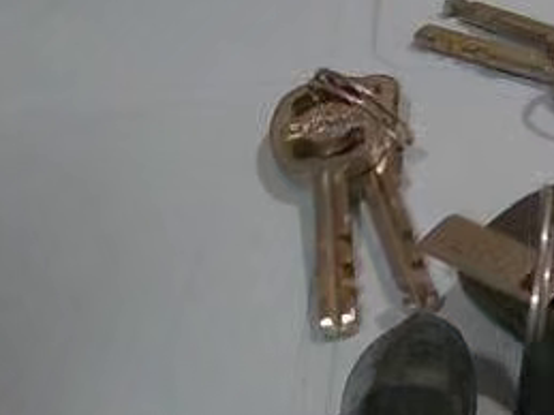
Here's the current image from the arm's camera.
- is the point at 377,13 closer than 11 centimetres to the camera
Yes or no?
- no
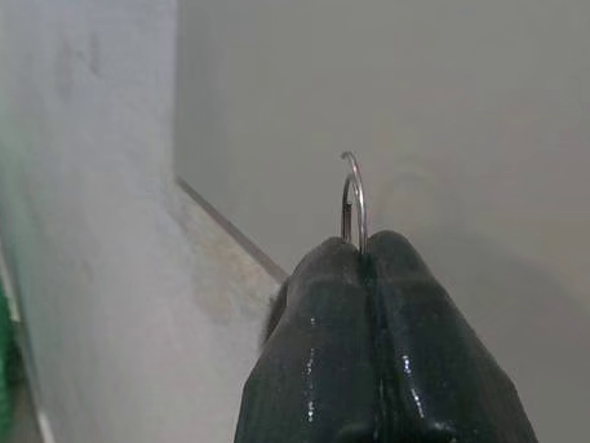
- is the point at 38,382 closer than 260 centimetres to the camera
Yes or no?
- yes
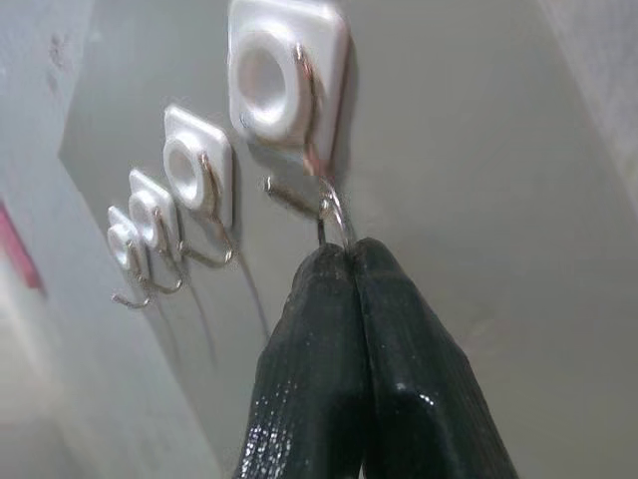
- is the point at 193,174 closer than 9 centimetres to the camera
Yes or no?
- no
